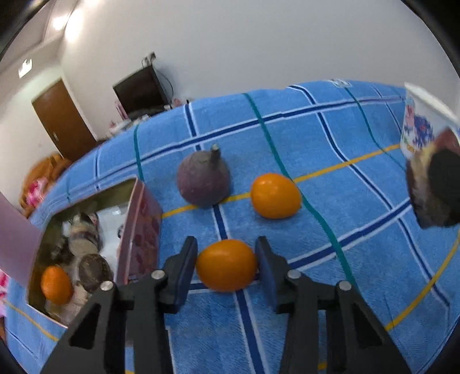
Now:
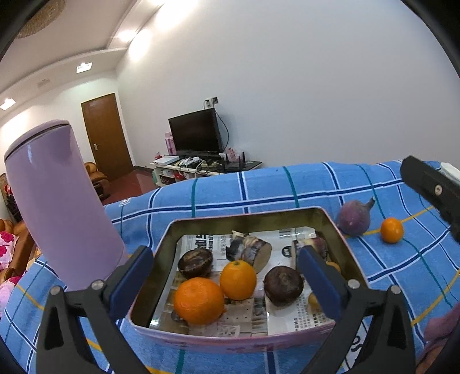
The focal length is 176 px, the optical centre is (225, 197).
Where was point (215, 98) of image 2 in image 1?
[152, 53]
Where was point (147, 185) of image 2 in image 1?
hidden
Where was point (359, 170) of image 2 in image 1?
[240, 100]
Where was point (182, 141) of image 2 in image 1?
[132, 104]
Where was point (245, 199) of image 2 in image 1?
[97, 177]
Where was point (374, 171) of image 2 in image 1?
[272, 97]
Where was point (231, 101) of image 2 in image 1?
[169, 52]
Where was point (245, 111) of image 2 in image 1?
[183, 59]
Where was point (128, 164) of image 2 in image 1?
[89, 141]
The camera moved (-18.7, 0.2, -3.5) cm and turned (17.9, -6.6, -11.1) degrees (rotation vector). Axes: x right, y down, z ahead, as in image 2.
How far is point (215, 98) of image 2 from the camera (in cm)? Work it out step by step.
Same point in image 1: (152, 53)
Lens distortion: too large to triangulate
Depth: about 154.5 cm
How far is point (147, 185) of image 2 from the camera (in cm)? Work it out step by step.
Same point in image 1: hidden, so can't triangulate
Depth: about 280.4 cm
